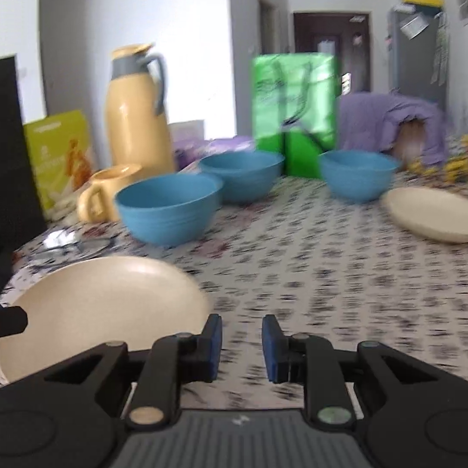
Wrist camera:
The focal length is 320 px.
[request] Which of these two is further from the camera: the yellow jug, the purple jacket at column 371, row 119?
[reply] purple jacket
[request] Which of these two is further from the camera: the blue bowl at column 168, row 210, the green paper bag at column 295, row 88?
[reply] green paper bag
[request] Do you know how wide the blue bowl at column 168, row 210 is? (in millimeters) No need to be exact. Leave out the unit.
[reply] 134
